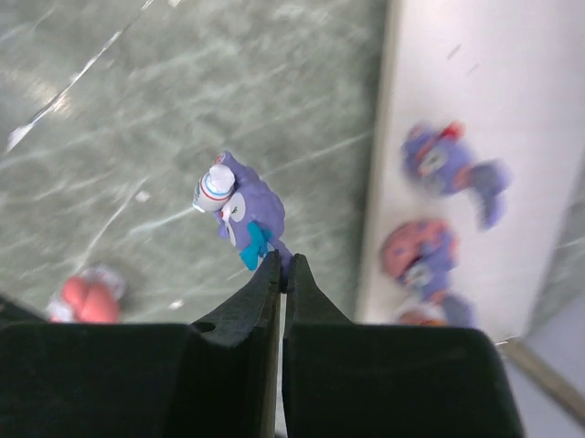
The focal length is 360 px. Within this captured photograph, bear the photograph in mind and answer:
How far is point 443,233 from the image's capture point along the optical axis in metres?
0.270

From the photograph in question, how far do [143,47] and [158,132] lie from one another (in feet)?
0.190

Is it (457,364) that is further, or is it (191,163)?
(191,163)

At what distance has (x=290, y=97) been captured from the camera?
28.4cm

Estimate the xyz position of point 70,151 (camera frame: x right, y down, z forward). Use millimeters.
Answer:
(-164, -47, 255)

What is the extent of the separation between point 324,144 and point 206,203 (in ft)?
0.501

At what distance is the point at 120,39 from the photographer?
23.7 centimetres

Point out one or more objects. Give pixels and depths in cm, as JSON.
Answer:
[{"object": "purple bunny toy", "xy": [242, 214], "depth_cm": 17.0}, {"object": "red-dotted purple toy", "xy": [448, 164], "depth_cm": 21.4}, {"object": "pink-fronted purple toy", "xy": [420, 256], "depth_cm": 25.7}]

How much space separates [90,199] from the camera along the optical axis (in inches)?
10.70

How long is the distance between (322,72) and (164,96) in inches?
4.75

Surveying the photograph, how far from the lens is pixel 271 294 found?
0.098m

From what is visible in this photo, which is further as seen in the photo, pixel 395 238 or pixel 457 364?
pixel 395 238

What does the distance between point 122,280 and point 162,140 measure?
0.414 ft

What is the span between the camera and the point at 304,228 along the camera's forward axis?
0.334m

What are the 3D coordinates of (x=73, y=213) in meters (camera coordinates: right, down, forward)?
(-0.172, -0.003, 0.272)

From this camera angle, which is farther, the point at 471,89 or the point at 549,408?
the point at 549,408

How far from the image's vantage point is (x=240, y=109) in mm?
277

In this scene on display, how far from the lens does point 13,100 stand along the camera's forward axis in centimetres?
23.5
